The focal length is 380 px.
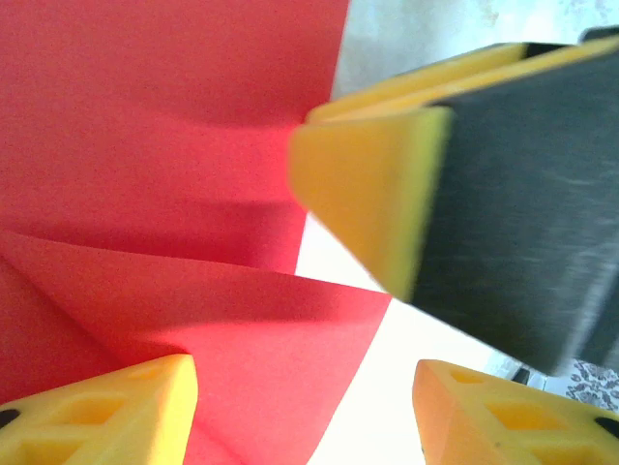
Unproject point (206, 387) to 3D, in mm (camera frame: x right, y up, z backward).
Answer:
(-27, -41, -104)

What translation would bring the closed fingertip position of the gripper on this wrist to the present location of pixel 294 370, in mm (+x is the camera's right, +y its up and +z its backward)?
(-3, -5, -17)

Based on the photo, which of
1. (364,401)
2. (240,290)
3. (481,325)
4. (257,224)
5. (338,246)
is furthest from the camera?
(364,401)

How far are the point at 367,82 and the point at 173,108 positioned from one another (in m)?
0.077

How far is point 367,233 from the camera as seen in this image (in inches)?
2.71

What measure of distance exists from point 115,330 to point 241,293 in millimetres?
30

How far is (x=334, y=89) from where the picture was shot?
0.127m

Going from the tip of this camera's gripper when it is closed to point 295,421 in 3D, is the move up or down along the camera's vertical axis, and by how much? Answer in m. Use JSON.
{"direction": "down", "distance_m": 0.025}

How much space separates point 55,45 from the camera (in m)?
0.072

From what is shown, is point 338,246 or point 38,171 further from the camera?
point 338,246

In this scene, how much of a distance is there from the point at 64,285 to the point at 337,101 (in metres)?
0.078

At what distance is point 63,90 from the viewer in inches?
2.92

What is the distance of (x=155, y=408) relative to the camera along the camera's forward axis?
70mm

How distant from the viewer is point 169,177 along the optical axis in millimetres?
93

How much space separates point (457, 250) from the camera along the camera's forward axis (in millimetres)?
57

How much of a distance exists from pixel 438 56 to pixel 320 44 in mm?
80

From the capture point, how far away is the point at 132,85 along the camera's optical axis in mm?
82

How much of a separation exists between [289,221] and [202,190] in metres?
0.035

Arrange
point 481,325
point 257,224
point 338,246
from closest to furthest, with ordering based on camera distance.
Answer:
point 481,325
point 257,224
point 338,246

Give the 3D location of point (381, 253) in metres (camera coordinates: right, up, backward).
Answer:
(0.013, -0.003, -0.065)

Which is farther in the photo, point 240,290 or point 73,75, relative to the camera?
point 240,290

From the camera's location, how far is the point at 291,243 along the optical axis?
0.129 metres

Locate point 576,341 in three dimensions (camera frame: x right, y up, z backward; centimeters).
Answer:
(4.5, -1.7, -6.1)

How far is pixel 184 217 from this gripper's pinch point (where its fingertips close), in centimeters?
5.0

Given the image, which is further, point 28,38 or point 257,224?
point 257,224

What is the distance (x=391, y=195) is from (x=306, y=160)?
0.032 m

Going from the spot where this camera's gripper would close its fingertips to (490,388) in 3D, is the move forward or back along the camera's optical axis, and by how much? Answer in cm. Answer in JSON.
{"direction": "back", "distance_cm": 2.1}
